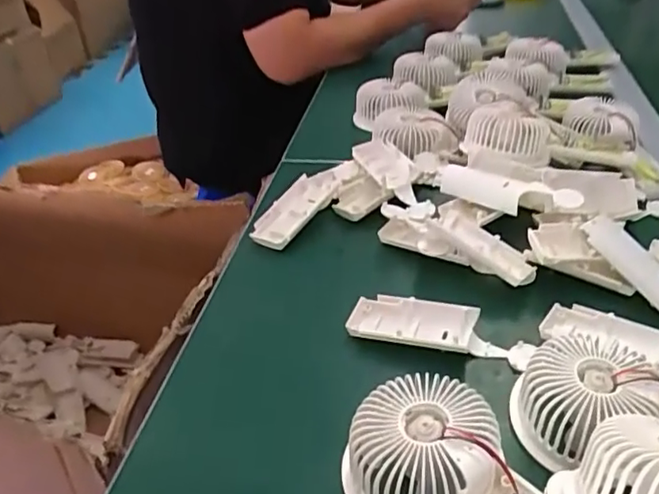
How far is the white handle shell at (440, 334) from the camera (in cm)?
40.8
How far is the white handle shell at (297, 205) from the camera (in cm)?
53.9
